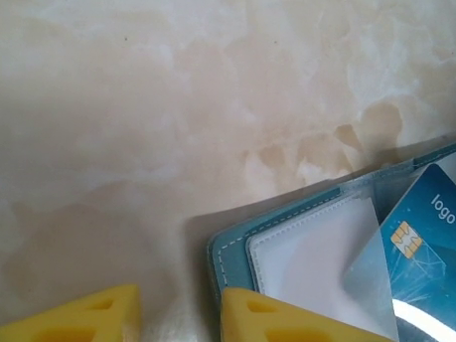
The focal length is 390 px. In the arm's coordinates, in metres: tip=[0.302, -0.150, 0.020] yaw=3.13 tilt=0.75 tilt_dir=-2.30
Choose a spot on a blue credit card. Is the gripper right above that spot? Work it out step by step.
Blue credit card: at (444, 248)
Going straight down, the gripper lands at: (166, 298)
Error right in the image: about 0.097 m
Error up in the image: about 0.008 m
Image right, in the arm's axes = (cos(yaw), sin(yaw)) = (cos(3.13), sin(3.13)) = (-1.000, 0.012)
Image up, in the arm's axes = (-sin(yaw), cos(yaw)) = (-0.012, -1.000)
Move = error right * image right + error up * image up = 0.097 * (-1.000, 0.012) + 0.008 * (-0.012, -1.000) = (-0.097, -0.007) m
Goal = tip + move = (0.302, -0.150) + (-0.097, -0.007) = (0.205, -0.157) m
Distance to move = sqrt((-0.097)^2 + (-0.007)^2) = 0.097 m
Lined up (within 0.02 m)? 0.097 >= 0.02, so no
